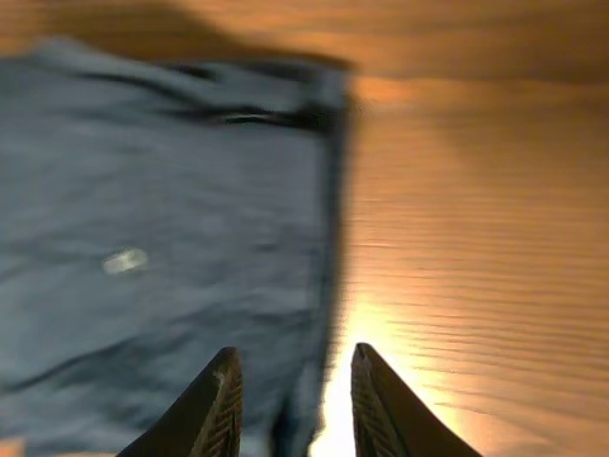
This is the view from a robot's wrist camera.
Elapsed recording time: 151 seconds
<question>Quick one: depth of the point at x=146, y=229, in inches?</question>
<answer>11.1</answer>
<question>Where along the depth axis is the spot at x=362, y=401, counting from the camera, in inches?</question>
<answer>3.1</answer>
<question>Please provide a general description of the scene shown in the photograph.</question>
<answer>A piece of dark, bluish-grey fabric lies on a brown, wood-like surface, occupying the left side of the view. Two black gripper fingers are visible at the bottom edge, and a bright patch of reflected light appears on the surface near them. The image is somewhat blurry.</answer>
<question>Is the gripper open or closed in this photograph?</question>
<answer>The gripper is open.</answer>
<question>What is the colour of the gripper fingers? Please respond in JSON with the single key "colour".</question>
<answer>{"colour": "black"}</answer>
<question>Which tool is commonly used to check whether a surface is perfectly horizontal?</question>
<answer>A spirit level.</answer>
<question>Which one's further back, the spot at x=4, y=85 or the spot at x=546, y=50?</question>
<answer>spot at x=4, y=85</answer>
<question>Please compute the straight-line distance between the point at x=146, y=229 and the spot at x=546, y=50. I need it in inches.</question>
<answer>10.3</answer>
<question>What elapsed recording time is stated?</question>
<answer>The stated elapsed recording time is 151 seconds.</answer>
